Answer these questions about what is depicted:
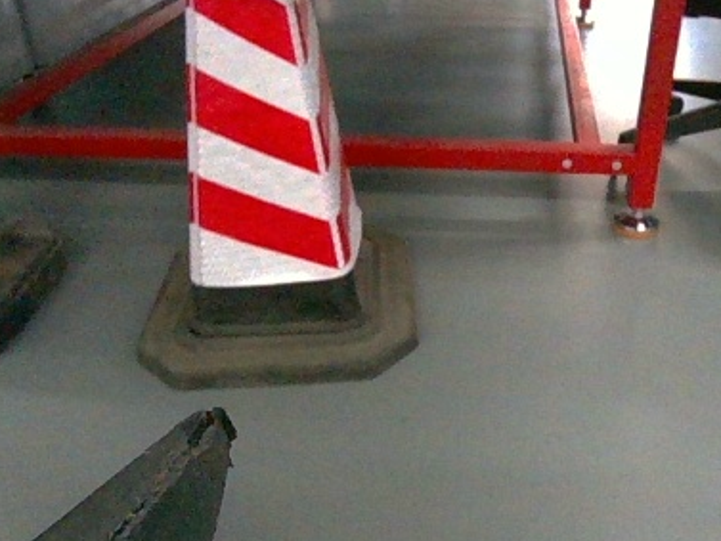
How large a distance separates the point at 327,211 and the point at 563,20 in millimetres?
1211

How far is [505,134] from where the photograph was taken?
1.639 meters

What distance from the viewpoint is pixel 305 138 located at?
93.5 cm

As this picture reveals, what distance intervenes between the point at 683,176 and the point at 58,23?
58.41 inches

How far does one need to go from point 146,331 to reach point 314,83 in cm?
40.5

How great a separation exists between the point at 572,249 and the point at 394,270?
0.304 m

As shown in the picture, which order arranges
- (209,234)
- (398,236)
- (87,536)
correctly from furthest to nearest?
(398,236)
(209,234)
(87,536)

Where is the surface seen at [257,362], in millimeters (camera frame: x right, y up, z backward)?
(-127, -116, -994)

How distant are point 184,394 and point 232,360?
7.1 centimetres

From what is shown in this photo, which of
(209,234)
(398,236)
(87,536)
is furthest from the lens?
(398,236)

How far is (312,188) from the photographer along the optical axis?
961 millimetres

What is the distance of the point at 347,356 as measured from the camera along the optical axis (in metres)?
0.992

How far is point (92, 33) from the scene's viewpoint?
2059mm

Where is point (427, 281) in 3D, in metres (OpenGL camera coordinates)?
(0.104, -0.018, -1.177)

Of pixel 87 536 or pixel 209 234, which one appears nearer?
pixel 87 536

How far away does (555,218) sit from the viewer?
1319mm

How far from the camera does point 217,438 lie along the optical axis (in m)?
0.105

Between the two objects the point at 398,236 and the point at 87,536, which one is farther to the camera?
the point at 398,236

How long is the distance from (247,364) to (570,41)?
116.0cm

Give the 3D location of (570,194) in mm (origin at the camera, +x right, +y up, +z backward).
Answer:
(393, 143, -1397)

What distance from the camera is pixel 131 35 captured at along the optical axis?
6.449 ft

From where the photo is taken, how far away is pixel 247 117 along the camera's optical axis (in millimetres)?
926
